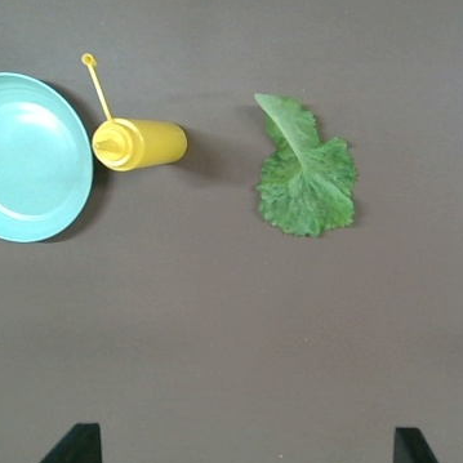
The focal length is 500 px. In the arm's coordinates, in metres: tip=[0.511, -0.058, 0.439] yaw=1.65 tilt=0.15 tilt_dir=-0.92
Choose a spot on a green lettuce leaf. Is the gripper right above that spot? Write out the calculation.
Green lettuce leaf: at (310, 176)
Going straight down, the gripper lands at: (317, 235)
Error right in the image ≈ -0.008 m
Error up in the image ≈ 0.070 m
Image right, in the arm's axes = (cos(yaw), sin(yaw)) = (cos(1.65), sin(1.65)) = (-0.079, 0.997)
Image up, in the arm's axes = (-sin(yaw), cos(yaw)) = (-0.997, -0.079)
Move = error right * image right + error up * image up = -0.008 * (-0.079, 0.997) + 0.070 * (-0.997, -0.079) = (-0.069, -0.014) m
Target = tip + move = (0.511, -0.058) + (-0.069, -0.014) = (0.442, -0.072) m
Length of the move = sqrt((-0.069)^2 + (-0.014)^2) = 0.070 m
Lined up (within 0.02 m)? 0.070 >= 0.02, so no
